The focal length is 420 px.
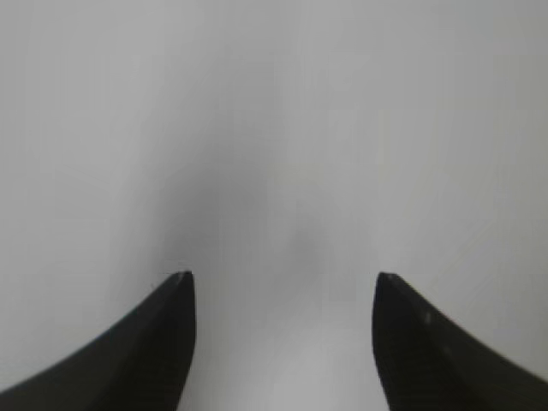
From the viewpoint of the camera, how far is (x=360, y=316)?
0.625 ft

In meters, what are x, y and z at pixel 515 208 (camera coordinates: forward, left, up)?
(0.201, -0.114, -0.008)

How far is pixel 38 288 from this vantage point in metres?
0.183

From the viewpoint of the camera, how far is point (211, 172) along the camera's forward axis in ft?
0.639

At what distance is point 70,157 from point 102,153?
0.014 meters

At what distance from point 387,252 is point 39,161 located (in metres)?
0.163

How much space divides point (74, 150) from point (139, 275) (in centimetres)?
6.4

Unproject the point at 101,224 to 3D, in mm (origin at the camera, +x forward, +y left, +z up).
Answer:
(188, 77, -15)

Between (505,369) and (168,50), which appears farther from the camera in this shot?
(168,50)

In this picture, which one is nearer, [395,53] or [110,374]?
[110,374]

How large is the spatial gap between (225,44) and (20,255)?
13.3 cm

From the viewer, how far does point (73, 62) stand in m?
0.199

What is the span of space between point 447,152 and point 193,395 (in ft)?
0.523

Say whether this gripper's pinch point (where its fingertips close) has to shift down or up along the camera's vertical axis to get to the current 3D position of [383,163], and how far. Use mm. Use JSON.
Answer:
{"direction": "up", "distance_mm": 45}

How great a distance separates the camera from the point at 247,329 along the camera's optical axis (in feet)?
0.611

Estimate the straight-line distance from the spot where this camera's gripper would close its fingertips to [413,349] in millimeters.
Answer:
42

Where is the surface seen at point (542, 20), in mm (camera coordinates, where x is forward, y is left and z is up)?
(219, -139, 89)

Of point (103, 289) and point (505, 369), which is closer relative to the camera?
point (505, 369)

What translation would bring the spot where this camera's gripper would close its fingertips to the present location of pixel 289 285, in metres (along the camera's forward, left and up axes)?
(0.069, -0.005, -0.011)

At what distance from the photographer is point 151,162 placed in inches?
7.62

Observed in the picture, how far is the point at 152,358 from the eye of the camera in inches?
3.39

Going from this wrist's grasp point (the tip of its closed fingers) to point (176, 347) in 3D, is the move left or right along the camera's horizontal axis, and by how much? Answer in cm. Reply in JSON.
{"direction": "left", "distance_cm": 2.6}

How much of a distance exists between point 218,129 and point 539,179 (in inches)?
6.13

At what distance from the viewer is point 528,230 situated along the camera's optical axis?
201 mm

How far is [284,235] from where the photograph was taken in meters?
0.193
